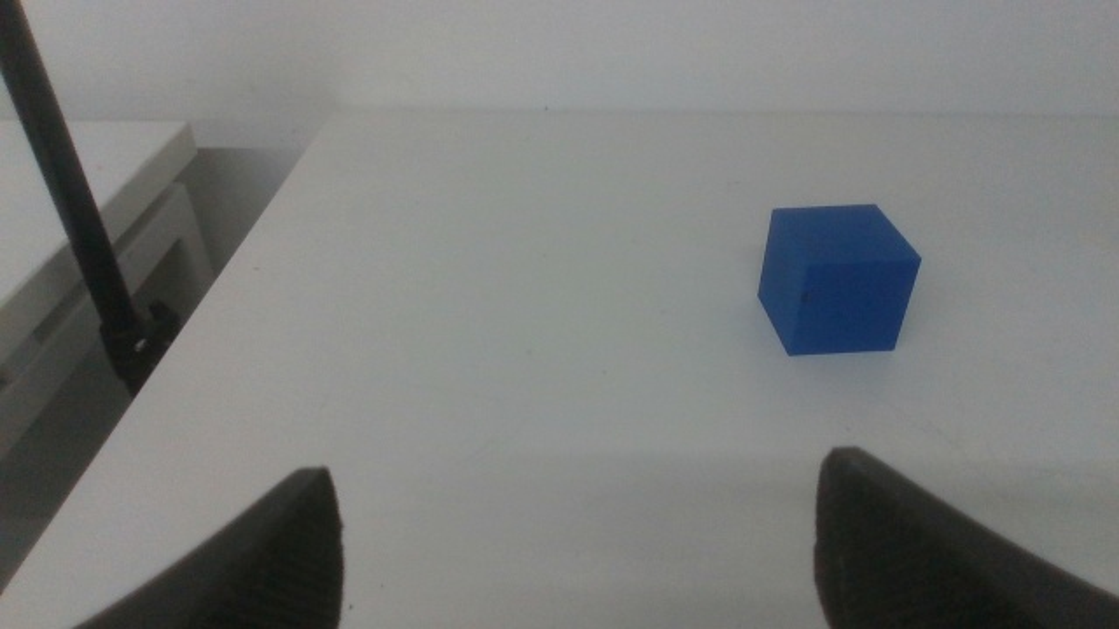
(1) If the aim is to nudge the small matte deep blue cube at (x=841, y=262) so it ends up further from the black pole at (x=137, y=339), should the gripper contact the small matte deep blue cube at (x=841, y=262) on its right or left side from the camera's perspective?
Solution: left
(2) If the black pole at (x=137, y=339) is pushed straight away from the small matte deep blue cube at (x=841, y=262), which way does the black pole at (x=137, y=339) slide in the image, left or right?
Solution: left
